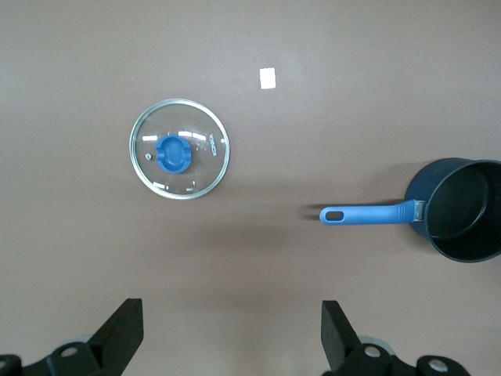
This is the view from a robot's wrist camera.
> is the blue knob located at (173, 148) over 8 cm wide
Nope
